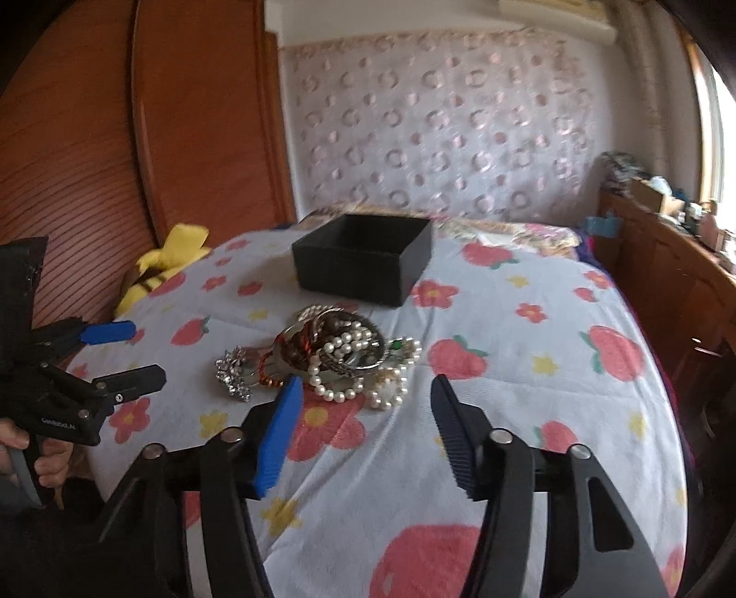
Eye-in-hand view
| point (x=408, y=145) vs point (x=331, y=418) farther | point (x=408, y=145) |
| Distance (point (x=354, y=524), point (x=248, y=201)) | 131.3 cm |
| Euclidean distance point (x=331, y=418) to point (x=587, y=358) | 22.5 cm |
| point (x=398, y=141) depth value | 183.2 cm |
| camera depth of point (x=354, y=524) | 12.0 cm |
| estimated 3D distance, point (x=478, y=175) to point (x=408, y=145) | 55.9 cm |
